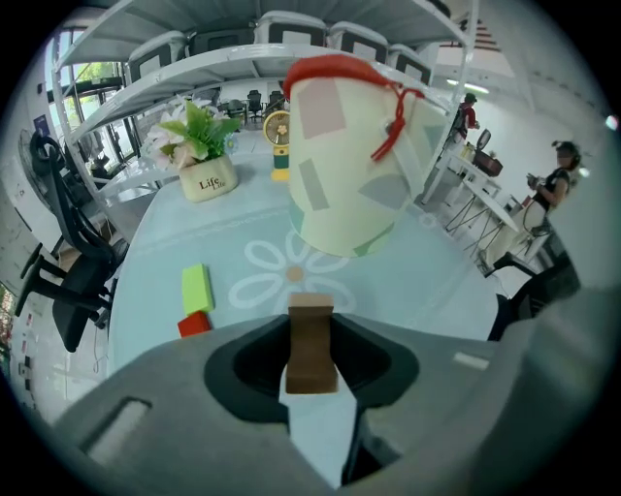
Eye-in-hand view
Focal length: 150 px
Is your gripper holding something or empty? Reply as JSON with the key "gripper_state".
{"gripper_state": "holding something"}

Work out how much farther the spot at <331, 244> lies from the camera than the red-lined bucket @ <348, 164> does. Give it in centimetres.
7.7

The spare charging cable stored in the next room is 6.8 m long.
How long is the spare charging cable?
6.8 m

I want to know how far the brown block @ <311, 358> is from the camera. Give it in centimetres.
8.9

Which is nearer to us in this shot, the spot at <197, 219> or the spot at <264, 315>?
spot at <264, 315>

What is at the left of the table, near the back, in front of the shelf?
It is a potted plant with green leaves and pale flowers.

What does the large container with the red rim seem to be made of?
Fabric

